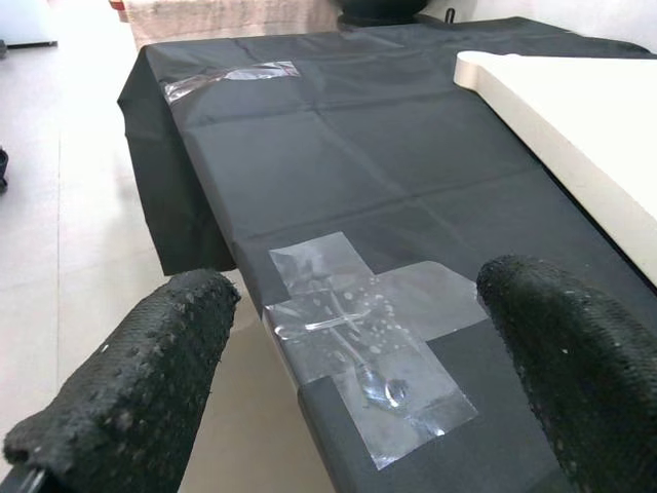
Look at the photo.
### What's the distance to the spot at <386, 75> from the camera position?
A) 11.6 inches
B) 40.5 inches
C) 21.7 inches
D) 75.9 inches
C

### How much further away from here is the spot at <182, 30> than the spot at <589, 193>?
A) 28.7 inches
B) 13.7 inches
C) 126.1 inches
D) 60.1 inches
A

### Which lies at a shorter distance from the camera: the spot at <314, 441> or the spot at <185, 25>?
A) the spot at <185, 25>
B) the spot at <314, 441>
B

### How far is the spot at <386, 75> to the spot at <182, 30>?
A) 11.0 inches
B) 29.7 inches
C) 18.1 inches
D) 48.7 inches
B

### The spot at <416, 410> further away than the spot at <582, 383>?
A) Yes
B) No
A

